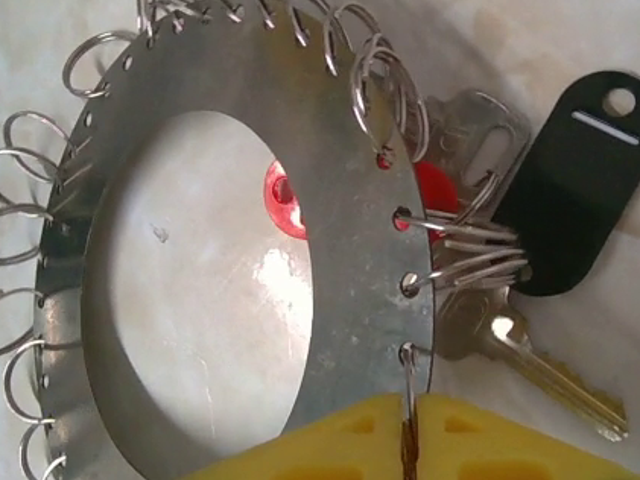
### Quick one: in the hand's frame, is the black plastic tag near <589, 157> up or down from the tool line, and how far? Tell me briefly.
A correction of 2.7 centimetres up.

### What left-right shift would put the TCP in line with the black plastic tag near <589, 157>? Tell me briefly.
Maybe 3.6 centimetres right.

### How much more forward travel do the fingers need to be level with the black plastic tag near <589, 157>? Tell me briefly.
Close to 4.4 centimetres.

